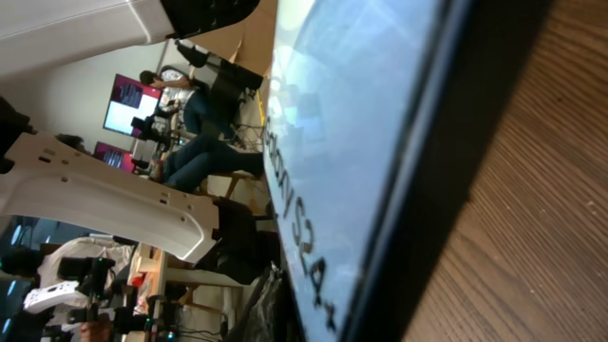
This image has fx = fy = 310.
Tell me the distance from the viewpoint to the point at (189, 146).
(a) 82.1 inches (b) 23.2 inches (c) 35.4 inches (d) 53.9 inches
a
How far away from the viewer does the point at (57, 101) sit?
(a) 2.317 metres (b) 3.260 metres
b
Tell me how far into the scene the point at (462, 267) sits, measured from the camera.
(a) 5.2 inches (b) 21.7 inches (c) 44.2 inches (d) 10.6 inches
d
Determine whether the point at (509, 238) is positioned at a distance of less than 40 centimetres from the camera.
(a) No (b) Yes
b
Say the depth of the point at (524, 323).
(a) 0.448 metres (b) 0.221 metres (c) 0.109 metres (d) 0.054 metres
b
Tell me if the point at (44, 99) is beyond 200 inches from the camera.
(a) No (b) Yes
a
